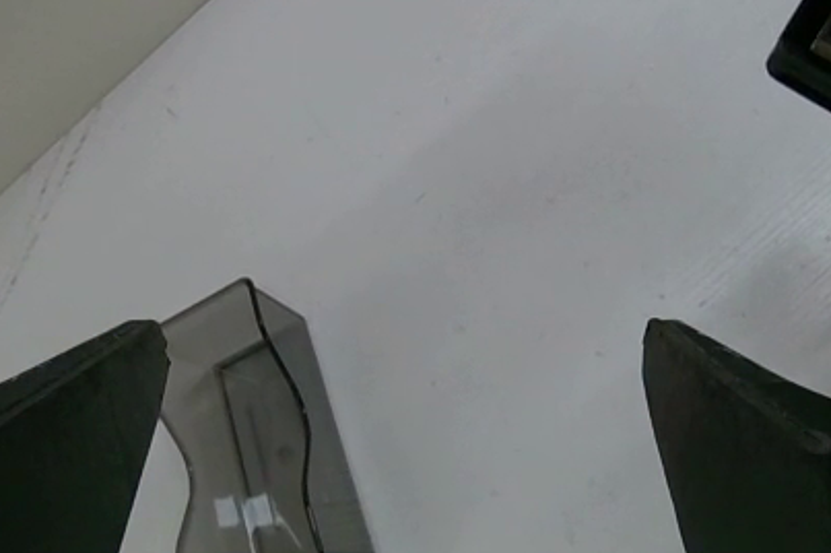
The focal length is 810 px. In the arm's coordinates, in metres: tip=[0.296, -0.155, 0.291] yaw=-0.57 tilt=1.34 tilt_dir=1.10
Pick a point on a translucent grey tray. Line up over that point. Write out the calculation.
Translucent grey tray: at (273, 527)
Going straight down, the gripper lands at: (646, 509)
Offset right in the image ≈ -0.207 m
Offset up in the image ≈ 0.002 m
Image right, in the arm's axes = (cos(yaw), sin(yaw)) = (cos(-0.57), sin(-0.57)) = (0.842, -0.540)
Image up, in the arm's axes = (-sin(yaw), cos(yaw)) = (0.540, 0.842)
Move = offset right × image right + offset up × image up = -0.207 × (0.842, -0.540) + 0.002 × (0.540, 0.842) = (-0.173, 0.113) m
Goal = tip + move = (0.296, -0.155) + (-0.173, 0.113) = (0.123, -0.042) m
Distance to move = √((-0.173)² + 0.113²) = 0.207 m
Already lined up (within 0.02 m)? 0.207 ≥ 0.02, so no
